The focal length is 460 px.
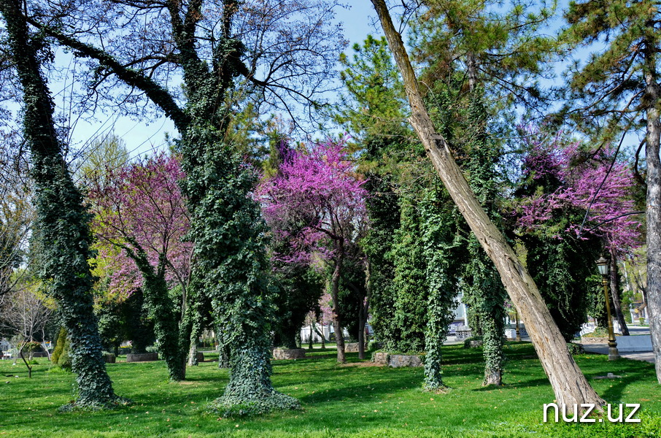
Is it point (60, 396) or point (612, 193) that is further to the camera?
point (612, 193)

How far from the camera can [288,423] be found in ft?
24.7

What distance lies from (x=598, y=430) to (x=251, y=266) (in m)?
6.44

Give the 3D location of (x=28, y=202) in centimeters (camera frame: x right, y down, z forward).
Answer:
(-936, -51, 1413)

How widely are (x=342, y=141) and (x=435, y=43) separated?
365 inches

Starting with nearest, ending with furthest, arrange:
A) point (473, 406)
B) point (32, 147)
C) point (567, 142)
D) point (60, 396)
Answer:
point (473, 406), point (32, 147), point (60, 396), point (567, 142)

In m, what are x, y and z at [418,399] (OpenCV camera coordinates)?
(1.84, 3.78, 9.57)

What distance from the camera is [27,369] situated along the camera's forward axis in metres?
21.4

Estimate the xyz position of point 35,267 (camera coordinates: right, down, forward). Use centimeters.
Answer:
(-835, 137, 1293)

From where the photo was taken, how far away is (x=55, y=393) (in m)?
12.5

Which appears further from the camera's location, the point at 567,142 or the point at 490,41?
the point at 567,142

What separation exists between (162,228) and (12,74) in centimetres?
757

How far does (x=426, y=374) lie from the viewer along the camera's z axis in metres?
10.6

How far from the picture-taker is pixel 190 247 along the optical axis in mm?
18438

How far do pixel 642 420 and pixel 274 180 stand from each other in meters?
16.0

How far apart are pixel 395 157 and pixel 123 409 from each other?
10.6 m

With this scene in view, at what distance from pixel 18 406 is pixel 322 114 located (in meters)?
10.5

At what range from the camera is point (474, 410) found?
805cm

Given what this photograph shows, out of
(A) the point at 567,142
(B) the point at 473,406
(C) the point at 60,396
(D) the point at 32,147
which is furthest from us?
(A) the point at 567,142

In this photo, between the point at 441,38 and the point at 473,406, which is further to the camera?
the point at 441,38

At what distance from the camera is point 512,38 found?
10.6 metres

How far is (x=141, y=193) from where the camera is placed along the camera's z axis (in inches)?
669

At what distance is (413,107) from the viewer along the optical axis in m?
8.41
